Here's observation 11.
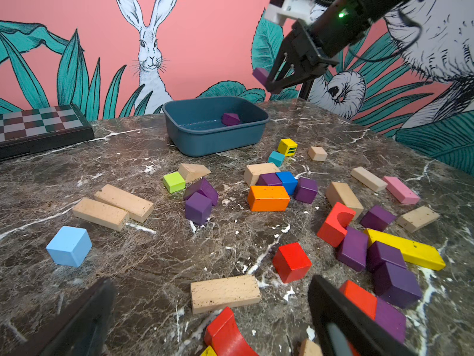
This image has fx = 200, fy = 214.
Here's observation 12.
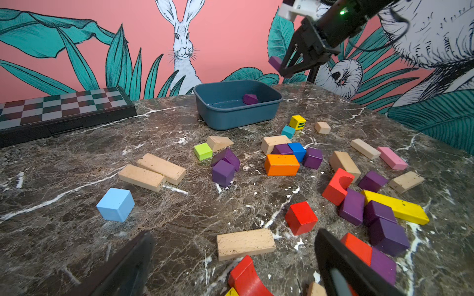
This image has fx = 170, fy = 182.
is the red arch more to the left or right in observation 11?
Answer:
Right.
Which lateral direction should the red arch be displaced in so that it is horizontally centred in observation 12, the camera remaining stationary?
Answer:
Left.
